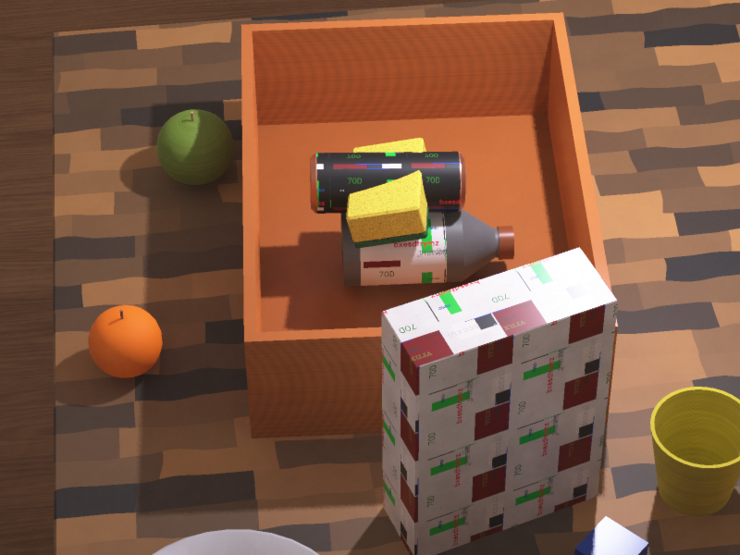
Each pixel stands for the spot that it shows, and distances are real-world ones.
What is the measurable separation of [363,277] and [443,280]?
72mm

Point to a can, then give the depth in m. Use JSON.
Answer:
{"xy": [383, 169], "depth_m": 1.866}

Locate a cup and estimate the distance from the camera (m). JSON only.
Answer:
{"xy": [697, 440], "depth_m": 1.773}

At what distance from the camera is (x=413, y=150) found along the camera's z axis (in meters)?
1.890

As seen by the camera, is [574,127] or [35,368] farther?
[35,368]

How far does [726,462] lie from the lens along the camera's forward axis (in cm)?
168.8

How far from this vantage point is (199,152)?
198.0 cm

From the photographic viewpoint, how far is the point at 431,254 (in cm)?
188.5

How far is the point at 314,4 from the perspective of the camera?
3475 mm

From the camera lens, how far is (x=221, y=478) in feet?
5.841

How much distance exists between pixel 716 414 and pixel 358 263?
0.343 m

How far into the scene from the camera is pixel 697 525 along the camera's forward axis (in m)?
1.742

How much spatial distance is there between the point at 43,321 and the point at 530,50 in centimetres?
117.0

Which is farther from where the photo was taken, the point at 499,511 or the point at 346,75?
the point at 346,75

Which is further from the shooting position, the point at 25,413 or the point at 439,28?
the point at 25,413

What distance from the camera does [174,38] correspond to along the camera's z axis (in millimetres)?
2178

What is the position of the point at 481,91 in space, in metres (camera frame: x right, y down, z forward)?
(0.107, -0.178, 2.062)

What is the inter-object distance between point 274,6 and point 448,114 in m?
1.436

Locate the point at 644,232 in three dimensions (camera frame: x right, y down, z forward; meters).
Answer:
(0.251, -0.041, 1.977)
